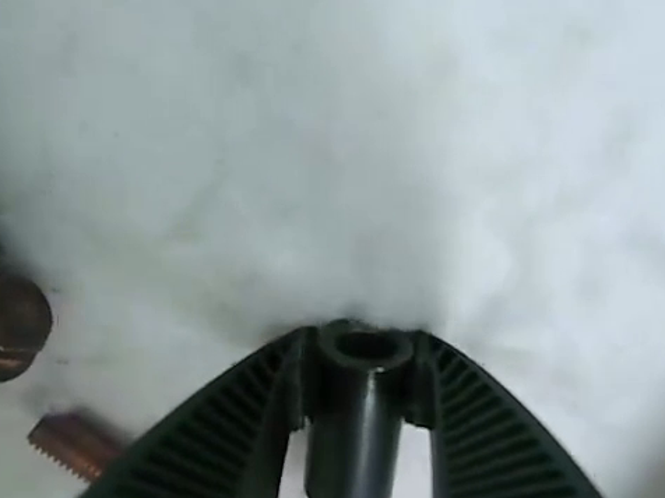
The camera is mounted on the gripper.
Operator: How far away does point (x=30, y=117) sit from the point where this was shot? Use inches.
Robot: About 4.3 in
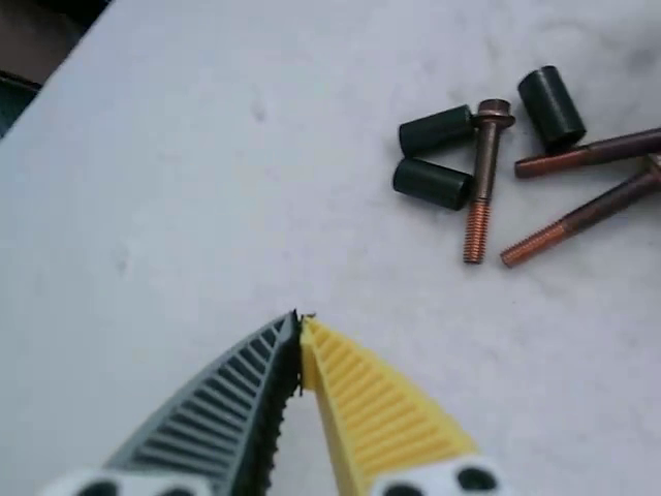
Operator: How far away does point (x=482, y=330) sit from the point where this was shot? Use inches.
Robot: About 8.4 in
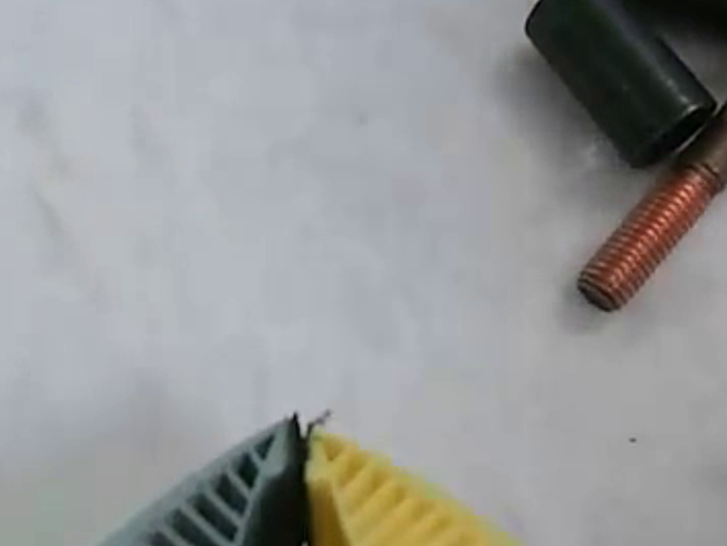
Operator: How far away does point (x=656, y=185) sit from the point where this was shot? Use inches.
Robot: About 6.6 in
